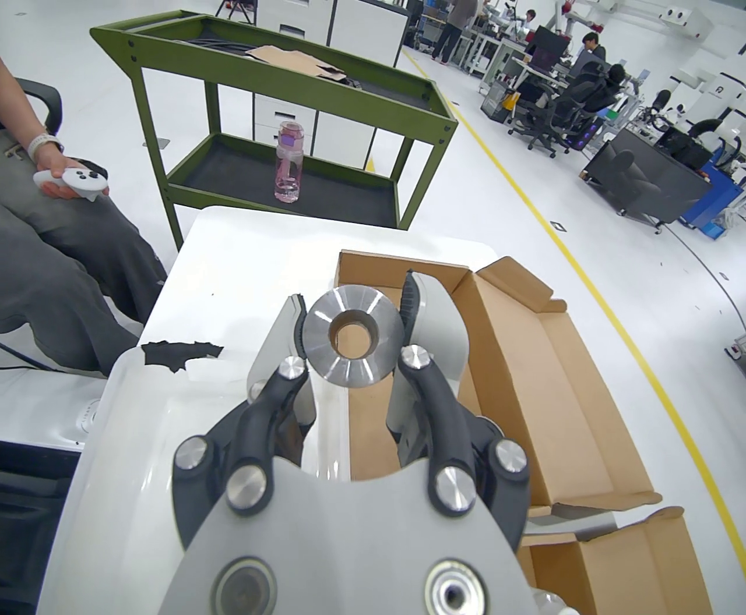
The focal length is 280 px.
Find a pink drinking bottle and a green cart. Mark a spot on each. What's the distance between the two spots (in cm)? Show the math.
Pink drinking bottle: at (288, 170), depth: about 80.5 cm
Green cart: at (278, 69), depth: about 48.7 cm
Gap across the image: about 8.0 cm
Depth gap = 80.5 - 48.7 = 31.8 cm
Straight-line distance = sqrt(gap across the image^2 + depth gap^2) = sqrt(8.0^2 + 31.8^2) = 32.8 cm
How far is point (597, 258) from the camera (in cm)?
198.5
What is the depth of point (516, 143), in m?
3.269
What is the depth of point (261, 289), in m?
0.425
